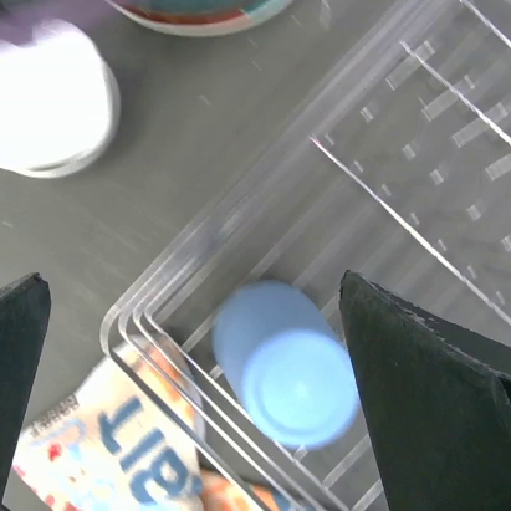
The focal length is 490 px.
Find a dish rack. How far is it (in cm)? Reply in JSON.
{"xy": [437, 172], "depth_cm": 40.7}
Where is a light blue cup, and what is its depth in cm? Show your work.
Position in the image: (282, 358)
Edges: (238, 396), (335, 333)
Span in the image = √((335 - 238)² + (396 - 333)²) = 116 px
Real span ≈ 6.1 cm
Depth = focal length · real span / span in the image = 490 · 6.1 / 116 = 25.8 cm
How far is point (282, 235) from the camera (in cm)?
40.7
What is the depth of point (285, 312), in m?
0.29
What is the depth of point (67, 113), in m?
0.35
